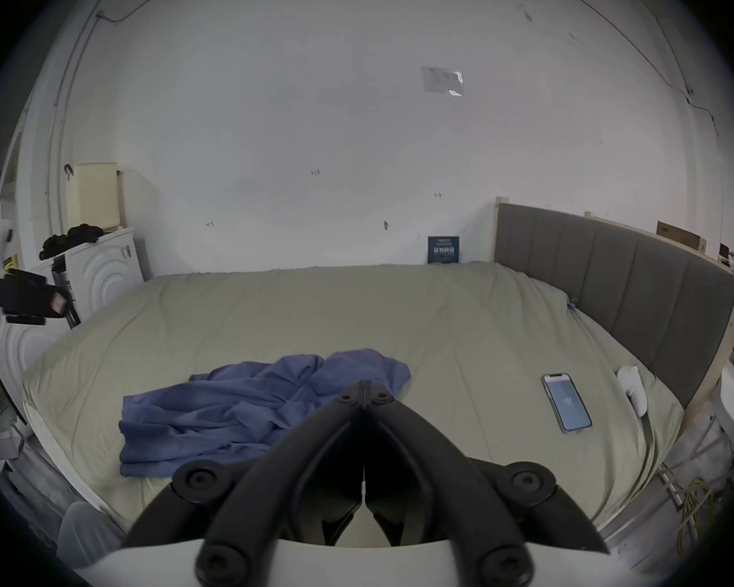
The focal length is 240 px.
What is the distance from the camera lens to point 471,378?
1.391ft

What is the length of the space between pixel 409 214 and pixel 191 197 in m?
1.254

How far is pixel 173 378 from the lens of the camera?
40.1cm

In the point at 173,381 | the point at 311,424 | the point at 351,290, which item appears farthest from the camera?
the point at 351,290

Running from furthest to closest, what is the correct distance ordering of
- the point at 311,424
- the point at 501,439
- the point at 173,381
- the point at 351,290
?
1. the point at 351,290
2. the point at 173,381
3. the point at 501,439
4. the point at 311,424

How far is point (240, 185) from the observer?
106.1 cm

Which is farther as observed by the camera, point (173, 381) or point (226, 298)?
point (226, 298)

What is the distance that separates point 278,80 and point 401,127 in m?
0.700

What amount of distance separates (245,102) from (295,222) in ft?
2.465

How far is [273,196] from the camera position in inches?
43.24

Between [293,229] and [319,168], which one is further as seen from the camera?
[293,229]

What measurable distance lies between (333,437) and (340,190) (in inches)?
46.40

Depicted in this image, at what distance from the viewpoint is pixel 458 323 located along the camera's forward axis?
601 millimetres

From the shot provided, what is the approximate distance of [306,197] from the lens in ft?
3.634

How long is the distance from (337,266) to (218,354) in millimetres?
833

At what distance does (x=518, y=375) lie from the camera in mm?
410

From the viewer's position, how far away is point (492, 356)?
475mm

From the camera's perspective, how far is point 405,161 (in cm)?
104.8

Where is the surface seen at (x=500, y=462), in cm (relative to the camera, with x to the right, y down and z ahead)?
(19.5, 25.2, 25.7)

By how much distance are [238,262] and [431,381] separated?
1219 mm

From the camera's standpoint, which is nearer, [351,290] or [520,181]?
[351,290]

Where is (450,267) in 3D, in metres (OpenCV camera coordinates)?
(0.390, -0.119, 1.061)

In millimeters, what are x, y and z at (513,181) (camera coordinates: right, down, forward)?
(822, -619, 1070)
